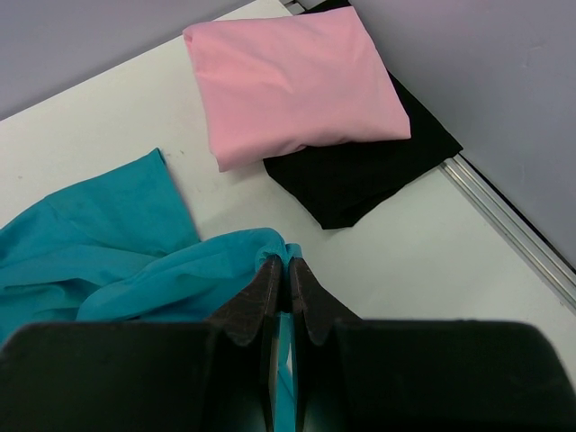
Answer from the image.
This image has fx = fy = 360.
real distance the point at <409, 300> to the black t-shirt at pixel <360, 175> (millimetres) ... 150
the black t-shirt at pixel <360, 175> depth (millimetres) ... 407
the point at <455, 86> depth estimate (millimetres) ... 432
